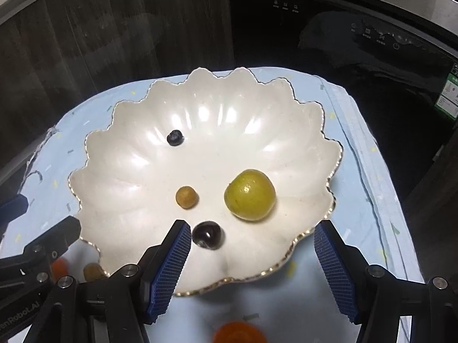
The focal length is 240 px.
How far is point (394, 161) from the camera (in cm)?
42.7
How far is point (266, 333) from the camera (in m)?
0.166
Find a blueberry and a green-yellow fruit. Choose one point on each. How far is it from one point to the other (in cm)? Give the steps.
Blueberry: at (207, 235), depth: about 20.4 cm
Green-yellow fruit: at (249, 197), depth: about 20.6 cm
Difference in the image plane: about 5.2 cm
Depth difference = 20.6 - 20.4 = 0.2 cm
Straight-line distance = sqrt(difference in the image plane^2 + depth difference^2) = sqrt(5.2^2 + 0.2^2) = 5.2 cm
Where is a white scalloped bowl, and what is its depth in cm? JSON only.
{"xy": [237, 122], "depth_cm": 31.3}
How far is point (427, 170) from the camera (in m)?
0.364
